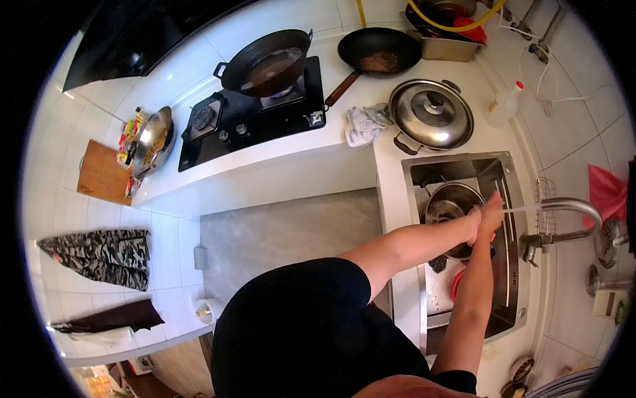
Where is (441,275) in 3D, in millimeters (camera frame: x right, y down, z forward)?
(412, 261, 654)

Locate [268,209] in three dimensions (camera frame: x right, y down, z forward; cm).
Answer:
(-47.9, 2.4, 147.9)

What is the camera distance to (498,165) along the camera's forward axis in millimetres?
519

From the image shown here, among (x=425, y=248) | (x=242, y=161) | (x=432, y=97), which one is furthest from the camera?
(x=242, y=161)

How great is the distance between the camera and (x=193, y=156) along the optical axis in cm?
88.1

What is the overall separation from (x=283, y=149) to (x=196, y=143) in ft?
2.101

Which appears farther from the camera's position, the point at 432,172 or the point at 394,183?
the point at 432,172

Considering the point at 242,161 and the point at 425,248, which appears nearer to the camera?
the point at 425,248

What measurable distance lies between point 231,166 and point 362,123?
1.546 feet

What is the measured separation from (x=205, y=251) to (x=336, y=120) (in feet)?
5.259

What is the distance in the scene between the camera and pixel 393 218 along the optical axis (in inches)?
21.94

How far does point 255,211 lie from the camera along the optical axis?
1.472m

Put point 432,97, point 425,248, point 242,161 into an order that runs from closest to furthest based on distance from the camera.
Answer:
point 425,248
point 432,97
point 242,161

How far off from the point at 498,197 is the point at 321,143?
53.3cm

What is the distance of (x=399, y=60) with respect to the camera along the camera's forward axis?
2.091ft

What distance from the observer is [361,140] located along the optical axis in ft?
1.913

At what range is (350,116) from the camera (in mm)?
592

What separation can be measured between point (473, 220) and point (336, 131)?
0.482 m

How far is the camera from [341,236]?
1337 millimetres

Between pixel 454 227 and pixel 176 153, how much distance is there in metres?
1.183

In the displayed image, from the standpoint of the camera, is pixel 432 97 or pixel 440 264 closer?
pixel 432 97

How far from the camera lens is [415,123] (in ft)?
1.804

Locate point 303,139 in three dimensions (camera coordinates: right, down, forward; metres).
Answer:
(-0.094, -0.218, 0.633)
